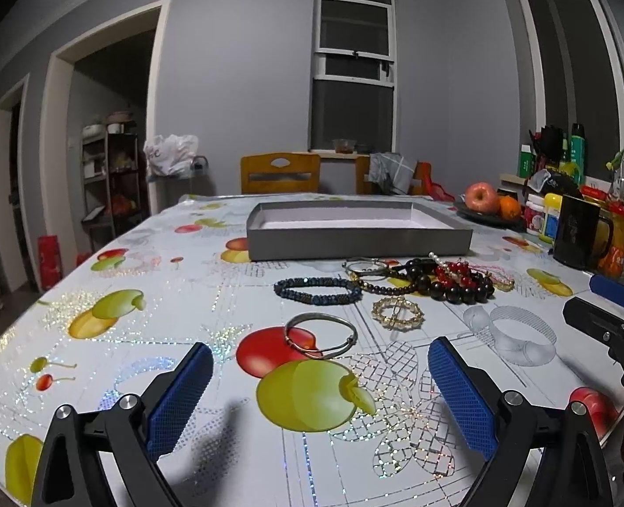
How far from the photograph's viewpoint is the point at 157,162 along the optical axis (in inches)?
44.51

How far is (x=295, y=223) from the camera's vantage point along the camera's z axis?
468 mm

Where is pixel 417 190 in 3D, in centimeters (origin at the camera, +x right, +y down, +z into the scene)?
(57.0, -34.6, 136.2)

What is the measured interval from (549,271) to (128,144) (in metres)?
3.090

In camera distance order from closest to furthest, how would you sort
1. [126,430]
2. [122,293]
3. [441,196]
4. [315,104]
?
[126,430], [122,293], [441,196], [315,104]

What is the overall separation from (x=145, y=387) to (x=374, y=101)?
174.5 centimetres

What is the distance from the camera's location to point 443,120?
4.650 feet

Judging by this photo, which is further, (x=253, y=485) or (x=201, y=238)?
(x=201, y=238)

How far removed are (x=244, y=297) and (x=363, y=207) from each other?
329 millimetres

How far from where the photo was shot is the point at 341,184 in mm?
1517

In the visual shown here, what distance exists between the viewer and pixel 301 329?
0.182 meters

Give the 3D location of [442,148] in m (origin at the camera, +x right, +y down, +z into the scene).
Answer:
(0.811, -0.675, 1.478)

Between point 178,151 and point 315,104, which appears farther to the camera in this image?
point 315,104

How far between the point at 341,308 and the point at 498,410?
15.5cm

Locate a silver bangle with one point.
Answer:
(320, 341)

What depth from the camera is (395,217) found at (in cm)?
50.0

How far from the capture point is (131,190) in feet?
7.568

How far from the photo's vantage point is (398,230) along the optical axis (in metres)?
0.305
